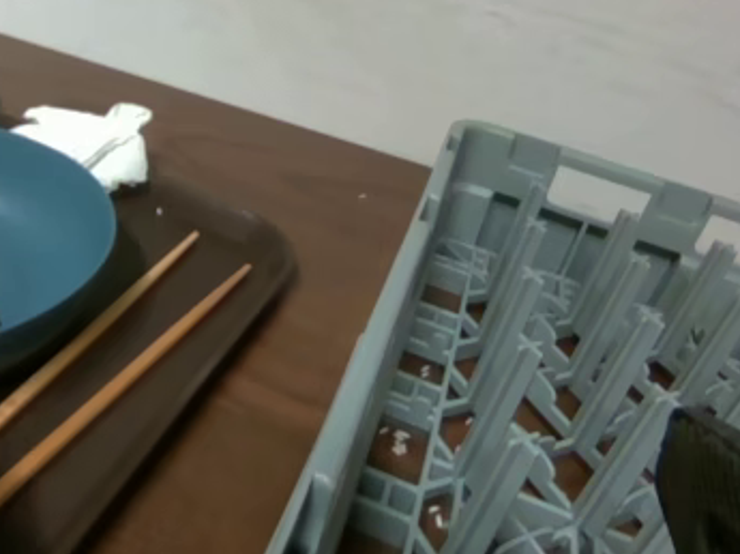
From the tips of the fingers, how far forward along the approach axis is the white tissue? ~372 millimetres.
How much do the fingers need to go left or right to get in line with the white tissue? 140 millimetres left.
